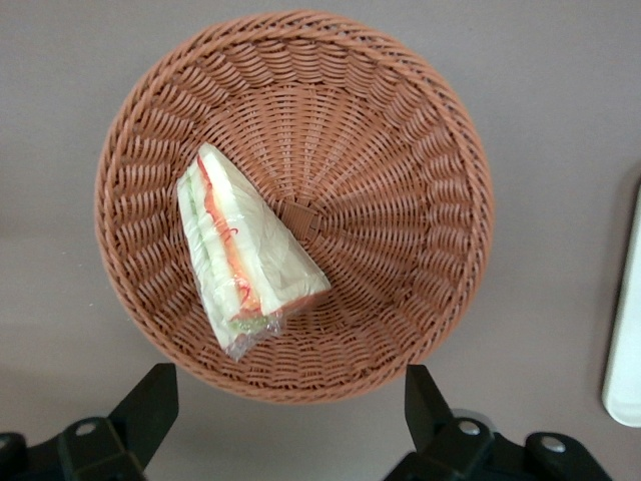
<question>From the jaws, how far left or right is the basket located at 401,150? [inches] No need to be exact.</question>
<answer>3 right</answer>
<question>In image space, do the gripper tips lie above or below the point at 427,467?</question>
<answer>above</answer>
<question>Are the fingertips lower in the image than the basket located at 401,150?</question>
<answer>yes</answer>
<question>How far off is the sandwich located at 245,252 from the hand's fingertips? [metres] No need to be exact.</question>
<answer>0.10</answer>
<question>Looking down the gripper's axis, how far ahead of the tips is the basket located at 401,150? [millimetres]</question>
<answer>166</answer>
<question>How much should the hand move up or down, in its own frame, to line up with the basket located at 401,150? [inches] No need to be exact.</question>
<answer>4 up</answer>
